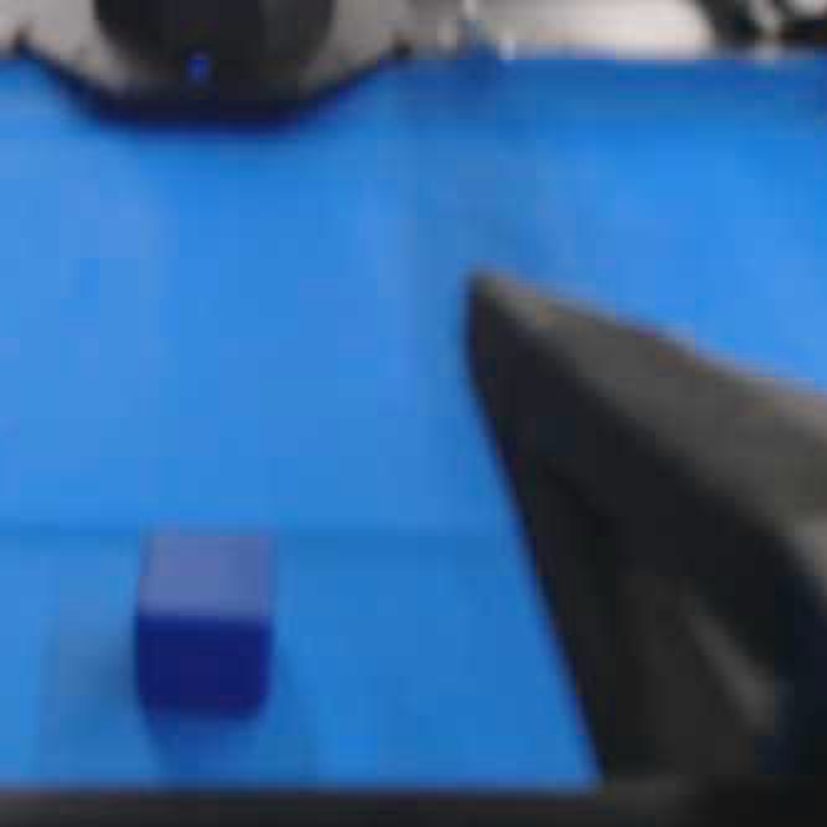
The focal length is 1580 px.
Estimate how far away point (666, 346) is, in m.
0.131
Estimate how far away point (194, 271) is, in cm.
65.1
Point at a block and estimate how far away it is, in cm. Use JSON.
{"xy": [204, 599], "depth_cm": 44.5}
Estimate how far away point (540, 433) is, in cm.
14.0
